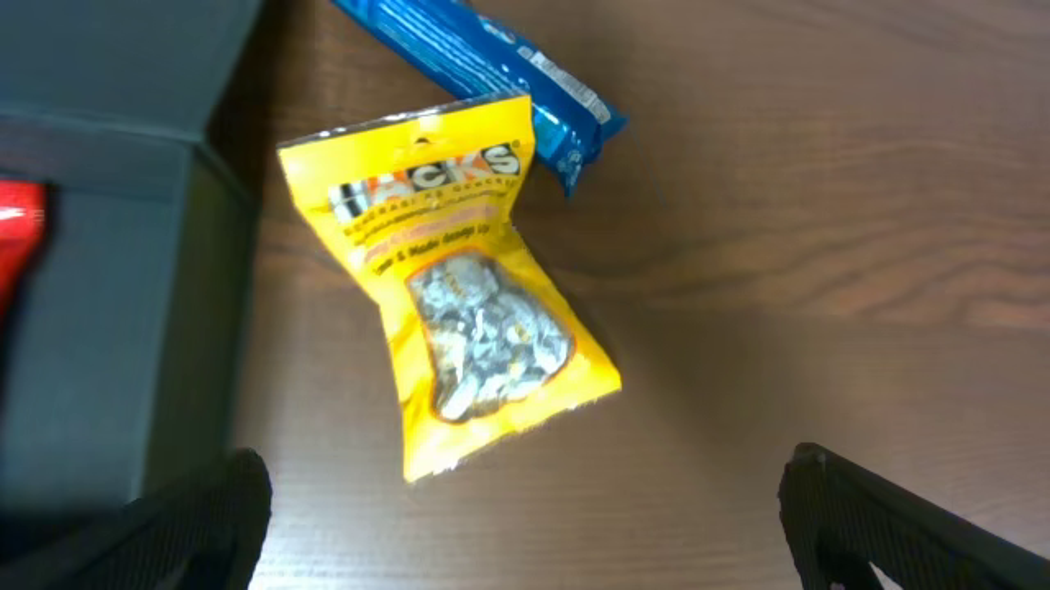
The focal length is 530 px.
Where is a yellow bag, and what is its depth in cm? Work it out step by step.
Location: (406, 181)
Edge pixels: (400, 115), (506, 432)
Span in pixels = sqrt((506 - 400)^2 + (432 - 115)^2) = 334 px
Real span ≈ 15.1 cm
Depth = focal length * real span / span in pixels = 530 * 15.1 / 334 = 24.0 cm
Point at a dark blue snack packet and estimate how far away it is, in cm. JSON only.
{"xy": [465, 49], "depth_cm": 24.9}
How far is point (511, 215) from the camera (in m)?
0.28
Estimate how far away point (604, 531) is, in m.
0.27
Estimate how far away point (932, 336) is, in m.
0.33
